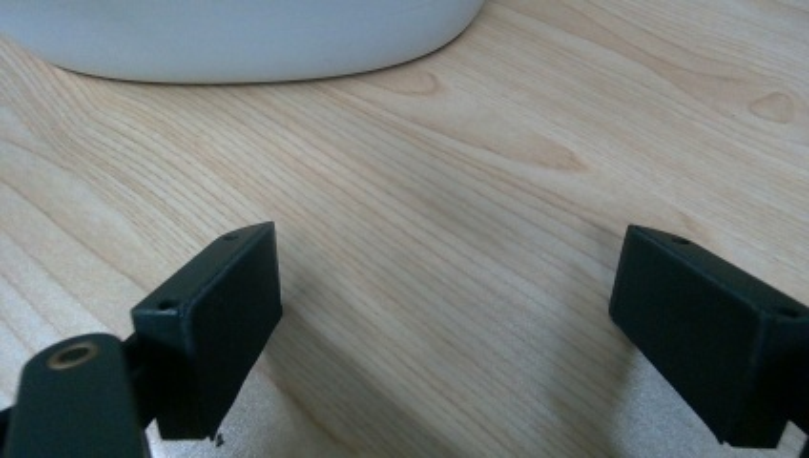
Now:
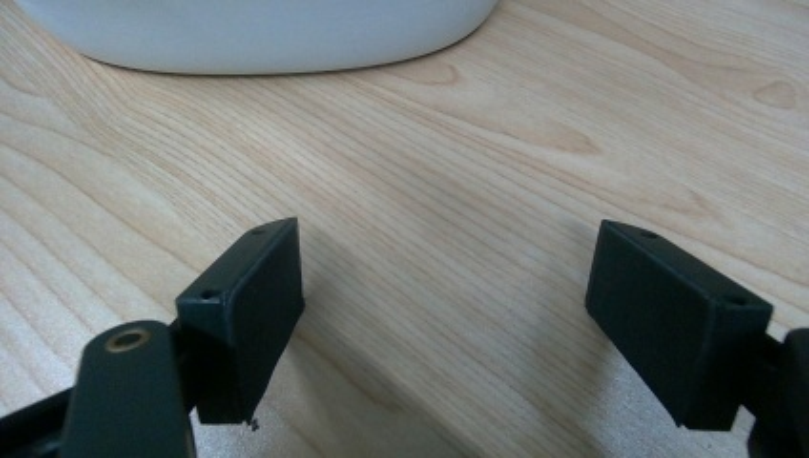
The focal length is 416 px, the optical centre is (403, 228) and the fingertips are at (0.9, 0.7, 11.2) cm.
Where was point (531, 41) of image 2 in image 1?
[516, 47]
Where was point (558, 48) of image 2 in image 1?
[544, 55]
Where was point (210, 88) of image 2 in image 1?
[178, 98]
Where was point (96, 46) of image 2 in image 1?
[53, 52]
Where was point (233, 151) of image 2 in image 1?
[199, 166]
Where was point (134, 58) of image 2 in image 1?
[97, 64]
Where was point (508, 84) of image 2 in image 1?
[491, 95]
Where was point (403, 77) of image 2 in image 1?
[381, 86]
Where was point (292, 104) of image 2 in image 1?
[263, 115]
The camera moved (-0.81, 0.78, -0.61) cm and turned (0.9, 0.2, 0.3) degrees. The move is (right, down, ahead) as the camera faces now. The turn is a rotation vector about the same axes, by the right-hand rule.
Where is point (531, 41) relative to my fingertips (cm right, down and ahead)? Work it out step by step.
Same point in image 1: (516, 47)
Lens distortion: small
Corrected for the turn = (516, 47) rotated by (-0.9, -0.2, -0.3) degrees = (513, 54)
Shift in x = 513 - 531 = -18 px
Pixels from centre = 513 - 403 = 110 px
Depth = (focal length * move right - pixels from centre * move ahead) / shift = (416 * (-0.81) - 110 * (-0.61)) / (-18) = (-336.96 - (-67.1)) / (-18) = -269.86 / (-18) = 15.0 cm
Right of the camera = (x - centre x) * depth / focal length = (531 - 403) * 15.0 / 416 = 4.6 cm
Down from the camera = (y - centre y) * depth / focal length = (41 - 228) * 15.0 / 416 = -6.7 cm
Offset = (right, down, depth) - fingertips = (4.6, -6.7, 15.0) - (0.9, 0.7, 11.2) = (3.7, -7.4, 3.8) cm
Would the fingertips close on that exact spot? no
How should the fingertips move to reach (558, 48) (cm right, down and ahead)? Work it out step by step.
Same point in image 1: (544, 55)
Lens distortion: small
Corrected for the turn = (544, 55) rotated by (-0.9, -0.2, -0.3) degrees = (541, 62)
Shift in x = 541 - 558 = -17 px
Pixels from centre = 541 - 403 = 138 px
Depth = (focal length * move right - pixels from centre * move ahead) / shift = (416 * (-0.81) - 138 * (-0.61)) / (-17) = (-336.96 - (-84.18)) / (-17) = -252.78 / (-17) = 14.9 cm
Right of the camera = (x - centre x) * depth / focal length = (558 - 403) * 14.9 / 416 = 5.6 cm
Down from the camera = (y - centre y) * depth / focal length = (48 - 228) * 14.9 / 416 = -6.4 cm
Offset = (right, down, depth) - fingertips = (5.6, -6.4, 14.9) - (0.9, 0.7, 11.2) = (4.7, -7.1, 3.7) cm
Would the fingertips close on that exact spot? no
